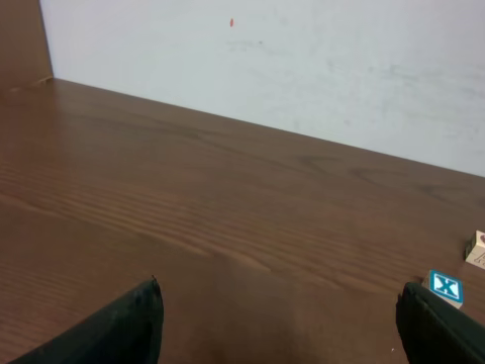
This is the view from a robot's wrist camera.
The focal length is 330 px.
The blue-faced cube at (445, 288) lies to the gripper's right.
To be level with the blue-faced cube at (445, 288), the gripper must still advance 6.1 in.
